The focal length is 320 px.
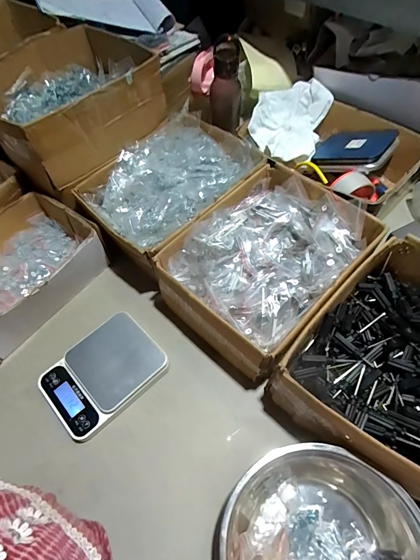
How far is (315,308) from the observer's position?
47.3 centimetres

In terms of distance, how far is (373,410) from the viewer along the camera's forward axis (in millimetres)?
440

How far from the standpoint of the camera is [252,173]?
632mm

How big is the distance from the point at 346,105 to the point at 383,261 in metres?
0.384

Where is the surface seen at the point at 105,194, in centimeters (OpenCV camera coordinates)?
(-21.8, -17.1, 66.9)

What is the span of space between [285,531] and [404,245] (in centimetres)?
47.1

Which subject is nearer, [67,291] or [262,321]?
[262,321]

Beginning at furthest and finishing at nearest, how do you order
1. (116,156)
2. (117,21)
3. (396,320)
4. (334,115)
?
1. (117,21)
2. (334,115)
3. (116,156)
4. (396,320)

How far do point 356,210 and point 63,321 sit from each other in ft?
1.876

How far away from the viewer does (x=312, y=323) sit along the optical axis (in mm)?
458

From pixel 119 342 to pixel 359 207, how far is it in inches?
18.51

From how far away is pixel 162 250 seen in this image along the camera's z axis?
1.785 ft

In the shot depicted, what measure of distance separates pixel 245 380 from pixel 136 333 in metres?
0.209

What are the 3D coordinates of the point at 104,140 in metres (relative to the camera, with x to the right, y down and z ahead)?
(-0.211, -0.270, 0.657)

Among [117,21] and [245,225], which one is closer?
[245,225]

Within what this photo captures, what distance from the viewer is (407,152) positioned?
73.0 centimetres

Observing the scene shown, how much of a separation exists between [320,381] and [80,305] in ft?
1.554

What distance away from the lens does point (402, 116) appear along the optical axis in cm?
71.6

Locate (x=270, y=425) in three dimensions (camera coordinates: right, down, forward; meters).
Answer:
(0.097, 0.236, 0.486)

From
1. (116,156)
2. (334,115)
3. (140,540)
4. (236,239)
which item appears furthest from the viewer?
(334,115)

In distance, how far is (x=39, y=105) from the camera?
0.777m

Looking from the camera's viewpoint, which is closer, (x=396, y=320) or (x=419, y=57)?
(x=396, y=320)

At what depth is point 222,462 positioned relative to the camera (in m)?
0.464
